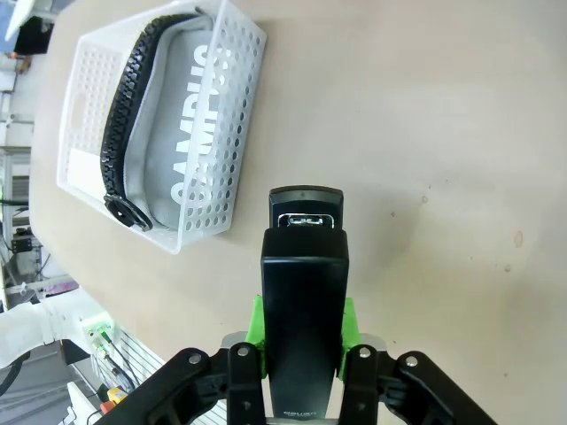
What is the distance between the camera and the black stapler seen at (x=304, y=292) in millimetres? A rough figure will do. 102
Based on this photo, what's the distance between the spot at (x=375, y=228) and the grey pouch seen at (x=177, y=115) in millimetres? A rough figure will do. 190
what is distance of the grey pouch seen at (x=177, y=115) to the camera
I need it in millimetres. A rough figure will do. 259
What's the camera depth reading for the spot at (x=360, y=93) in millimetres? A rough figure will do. 230
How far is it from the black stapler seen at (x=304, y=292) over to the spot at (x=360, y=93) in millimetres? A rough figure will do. 183
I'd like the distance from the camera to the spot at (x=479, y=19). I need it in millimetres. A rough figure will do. 173
